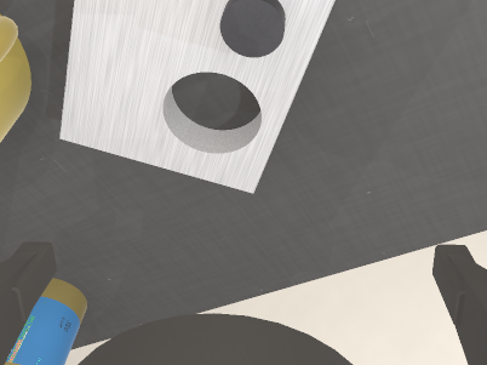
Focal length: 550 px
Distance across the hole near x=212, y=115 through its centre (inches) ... 1.8
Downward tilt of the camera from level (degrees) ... 47
